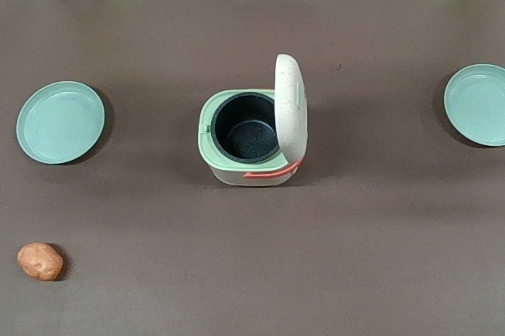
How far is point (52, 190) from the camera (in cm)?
110.6
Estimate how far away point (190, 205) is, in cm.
108.7
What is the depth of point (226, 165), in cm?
95.0
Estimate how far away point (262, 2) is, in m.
1.250
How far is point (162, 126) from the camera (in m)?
1.153
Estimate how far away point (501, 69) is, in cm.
116.7
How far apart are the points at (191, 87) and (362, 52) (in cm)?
41.0
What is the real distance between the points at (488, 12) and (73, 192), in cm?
105.0
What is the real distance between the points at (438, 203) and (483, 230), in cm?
10.4
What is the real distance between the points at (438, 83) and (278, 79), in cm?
52.6
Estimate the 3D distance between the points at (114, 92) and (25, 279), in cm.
44.0
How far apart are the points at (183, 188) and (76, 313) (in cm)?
32.4
